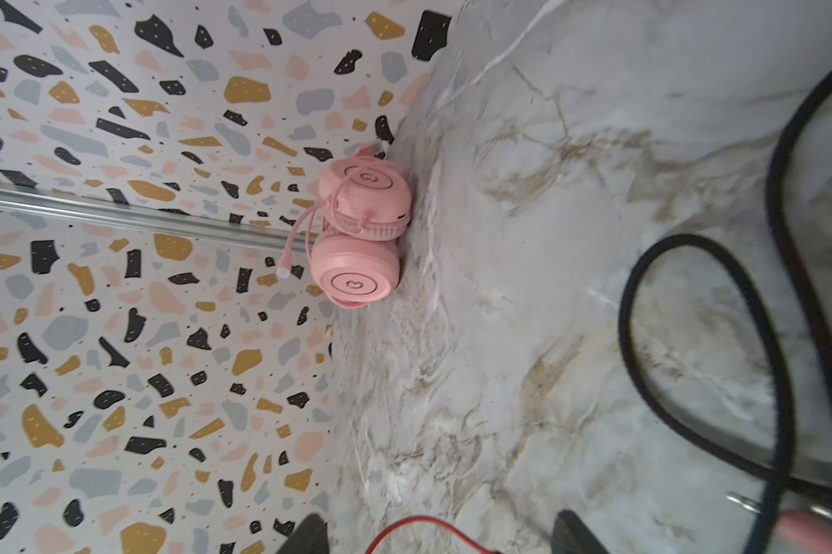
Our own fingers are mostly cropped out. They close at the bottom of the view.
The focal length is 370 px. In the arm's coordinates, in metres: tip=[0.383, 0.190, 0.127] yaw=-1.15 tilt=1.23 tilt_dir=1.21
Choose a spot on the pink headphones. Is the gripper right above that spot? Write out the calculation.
Pink headphones: at (365, 194)
Spot straight below the gripper: (689, 494)
Offset right in the image ~ -0.224 m
Offset up in the image ~ 0.233 m
Image right, in the arm's axes = (cos(yaw), sin(yaw)) = (cos(-1.15), sin(-1.15)) = (0.408, -0.913)
Image up, in the arm's axes = (-sin(yaw), cos(yaw)) = (0.913, 0.408)
Move = offset right * image right + offset up * image up = -0.224 * (0.408, -0.913) + 0.233 * (0.913, 0.408) = (0.121, 0.300) m
Goal = tip + move = (0.383, 0.190) + (0.121, 0.300) = (0.504, 0.490) m
Length of the move = sqrt(0.121**2 + 0.300**2) = 0.323 m
Lined up (within 0.02 m)? 0.323 >= 0.02, so no
